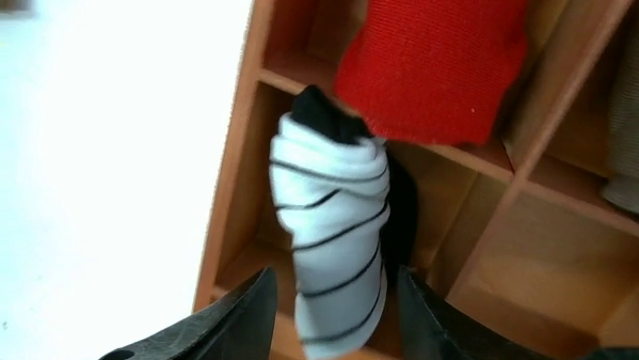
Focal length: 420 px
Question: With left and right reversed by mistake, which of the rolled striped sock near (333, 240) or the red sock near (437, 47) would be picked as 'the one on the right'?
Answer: the rolled striped sock

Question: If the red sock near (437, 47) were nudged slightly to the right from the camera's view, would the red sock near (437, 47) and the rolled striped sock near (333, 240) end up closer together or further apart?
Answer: further apart

